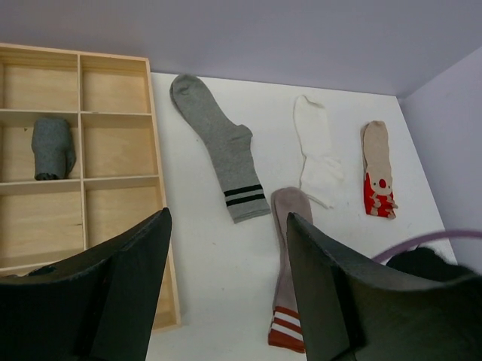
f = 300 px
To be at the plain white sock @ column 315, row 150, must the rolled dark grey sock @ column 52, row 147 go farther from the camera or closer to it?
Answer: Farther.
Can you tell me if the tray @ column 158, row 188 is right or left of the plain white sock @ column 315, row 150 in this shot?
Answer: Left.
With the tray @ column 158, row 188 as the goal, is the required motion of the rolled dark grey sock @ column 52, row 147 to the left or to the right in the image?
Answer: Right.
